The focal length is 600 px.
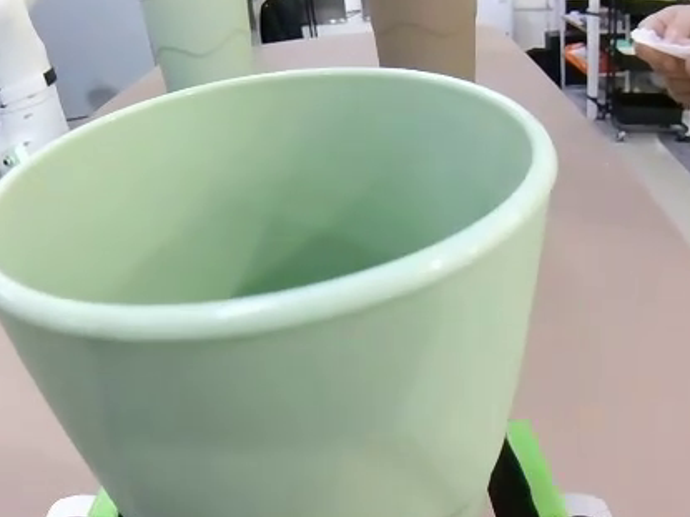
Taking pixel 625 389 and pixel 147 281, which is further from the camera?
pixel 625 389

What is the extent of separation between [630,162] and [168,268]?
8.897 ft

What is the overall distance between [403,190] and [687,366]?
20.3 centimetres

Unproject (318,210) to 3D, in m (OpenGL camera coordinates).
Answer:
(-0.006, 0.010, -0.125)

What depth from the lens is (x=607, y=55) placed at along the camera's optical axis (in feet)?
8.746

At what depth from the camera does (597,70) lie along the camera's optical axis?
2.745 meters

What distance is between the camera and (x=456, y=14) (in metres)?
0.395

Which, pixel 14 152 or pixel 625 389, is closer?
pixel 625 389

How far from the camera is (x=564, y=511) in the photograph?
9.8 centimetres

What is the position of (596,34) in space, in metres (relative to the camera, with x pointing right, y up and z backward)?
(1.258, 1.110, -2.659)

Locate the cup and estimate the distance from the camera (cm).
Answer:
(280, 344), 5.2 cm

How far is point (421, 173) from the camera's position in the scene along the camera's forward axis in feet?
0.368

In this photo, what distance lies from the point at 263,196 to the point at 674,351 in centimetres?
22.2

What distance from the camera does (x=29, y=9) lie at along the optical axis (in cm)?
80.6

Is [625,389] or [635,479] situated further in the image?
[625,389]

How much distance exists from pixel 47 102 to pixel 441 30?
2.350 ft

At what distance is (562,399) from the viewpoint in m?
0.238

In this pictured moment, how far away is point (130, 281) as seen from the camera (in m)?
0.111
